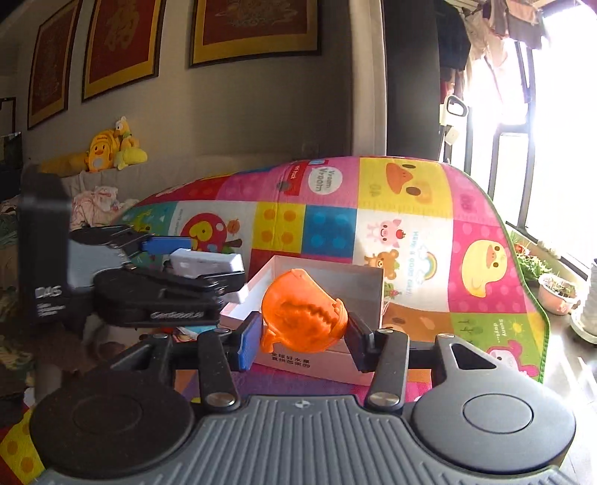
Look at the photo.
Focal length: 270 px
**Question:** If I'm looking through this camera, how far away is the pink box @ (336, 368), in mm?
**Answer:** 304 millimeters.

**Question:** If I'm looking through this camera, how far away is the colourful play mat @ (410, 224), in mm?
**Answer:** 511 millimeters.

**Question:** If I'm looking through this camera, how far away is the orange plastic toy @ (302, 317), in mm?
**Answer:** 121 millimeters.

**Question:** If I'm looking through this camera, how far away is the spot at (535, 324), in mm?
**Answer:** 412 millimeters.

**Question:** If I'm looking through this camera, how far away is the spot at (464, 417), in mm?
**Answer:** 45 millimeters.

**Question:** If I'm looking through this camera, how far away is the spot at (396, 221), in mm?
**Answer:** 515 millimeters.

